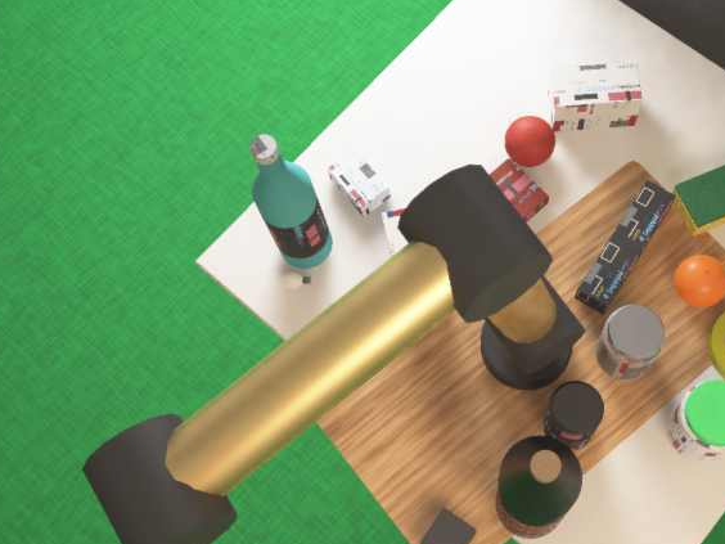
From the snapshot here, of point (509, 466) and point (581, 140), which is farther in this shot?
point (581, 140)

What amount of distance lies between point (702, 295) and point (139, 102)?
4.667ft

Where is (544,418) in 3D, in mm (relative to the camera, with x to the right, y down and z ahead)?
(235, 189, 1253)

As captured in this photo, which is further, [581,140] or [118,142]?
[118,142]

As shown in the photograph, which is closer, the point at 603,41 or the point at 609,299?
the point at 609,299

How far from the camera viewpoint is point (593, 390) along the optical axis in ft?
3.816

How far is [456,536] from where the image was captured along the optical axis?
120.4 centimetres

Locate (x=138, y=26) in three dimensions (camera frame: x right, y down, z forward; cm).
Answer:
(-51.9, -57.0, 230.8)

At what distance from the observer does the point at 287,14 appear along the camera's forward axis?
7.471 ft

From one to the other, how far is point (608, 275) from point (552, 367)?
0.489 ft

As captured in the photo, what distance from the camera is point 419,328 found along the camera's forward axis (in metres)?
0.821

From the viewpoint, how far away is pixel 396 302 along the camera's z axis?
0.811 m

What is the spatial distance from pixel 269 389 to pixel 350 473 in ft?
3.671

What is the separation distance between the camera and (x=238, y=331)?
2.025 m

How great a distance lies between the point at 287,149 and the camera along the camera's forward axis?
2156 millimetres

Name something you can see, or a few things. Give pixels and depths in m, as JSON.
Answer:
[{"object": "bottle", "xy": [289, 206], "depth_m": 1.206}, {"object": "sponge", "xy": [717, 197], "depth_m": 1.318}, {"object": "jar", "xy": [710, 421], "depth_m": 1.135}, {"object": "box", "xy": [594, 97], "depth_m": 1.350}]

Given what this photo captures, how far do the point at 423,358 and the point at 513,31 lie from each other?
533 millimetres

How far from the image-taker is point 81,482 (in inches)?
76.89
